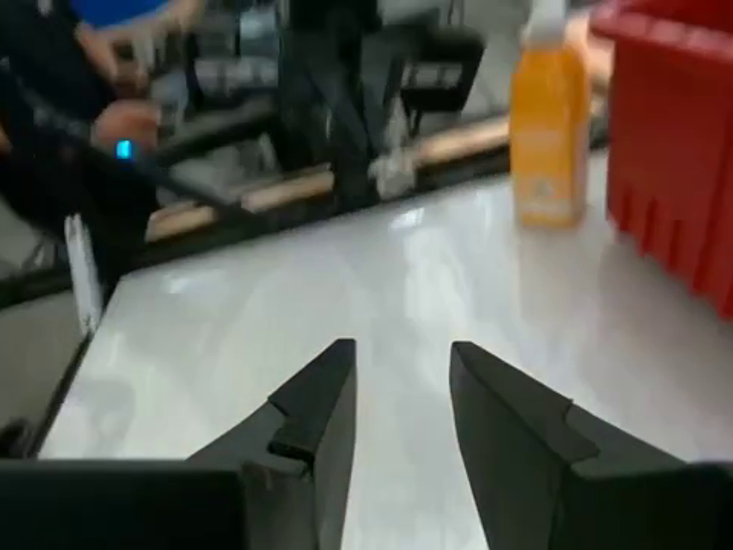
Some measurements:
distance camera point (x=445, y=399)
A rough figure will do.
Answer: 43 cm
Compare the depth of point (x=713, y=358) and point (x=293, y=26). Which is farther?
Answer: point (x=713, y=358)
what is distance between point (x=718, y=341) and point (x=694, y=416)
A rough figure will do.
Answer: 8 cm
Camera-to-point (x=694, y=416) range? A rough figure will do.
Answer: 37 cm
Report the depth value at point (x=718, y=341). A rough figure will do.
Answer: 41 cm
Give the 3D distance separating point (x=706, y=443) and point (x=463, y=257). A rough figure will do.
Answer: 30 cm
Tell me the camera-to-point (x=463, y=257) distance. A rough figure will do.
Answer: 59 cm
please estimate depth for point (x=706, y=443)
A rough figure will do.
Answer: 35 cm
